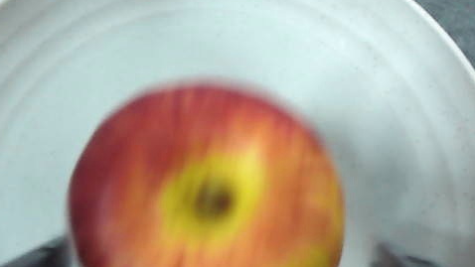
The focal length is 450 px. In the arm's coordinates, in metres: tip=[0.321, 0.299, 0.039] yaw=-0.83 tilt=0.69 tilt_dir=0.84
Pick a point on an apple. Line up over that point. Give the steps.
Apple: at (207, 196)
Spot straight below the gripper: (222, 245)
Gap right in the picture ≈ 0.000 m
Gap up in the picture ≈ 0.004 m
Picture right, in the arm's axes = (cos(yaw), sin(yaw)) = (cos(-0.83), sin(-0.83)) = (0.675, -0.738)
Picture up, in the arm's axes = (-sin(yaw), cos(yaw)) = (0.738, 0.675)
Move = gap right × picture right + gap up × picture up = 0.000 × (0.675, -0.738) + 0.004 × (0.738, 0.675) = (0.003, 0.003) m
Goal = tip + move = (0.321, 0.299) + (0.003, 0.003) = (0.324, 0.302) m
Distance to move = √(0.003² + 0.003²) = 0.004 m
Lined up before the move (within 0.02 m)? 0.004 < 0.02, so yes
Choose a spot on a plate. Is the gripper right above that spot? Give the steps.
Plate: at (270, 11)
Spot straight below the gripper: (222, 245)
Gap right in the picture ≈ 0.017 m
Gap up in the picture ≈ 0.089 m
Picture right, in the arm's axes = (cos(yaw), sin(yaw)) = (cos(-0.83), sin(-0.83)) = (0.675, -0.738)
Picture up, in the arm's axes = (-sin(yaw), cos(yaw)) = (0.738, 0.675)
Move = gap right × picture right + gap up × picture up = 0.017 × (0.675, -0.738) + 0.089 × (0.738, 0.675) = (0.077, 0.048) m
Goal = tip + move = (0.321, 0.299) + (0.077, 0.048) = (0.398, 0.347) m
Distance to move = √(0.077² + 0.048²) = 0.091 m
Lined up (within 0.02 m)? 0.091 ≥ 0.02, so no
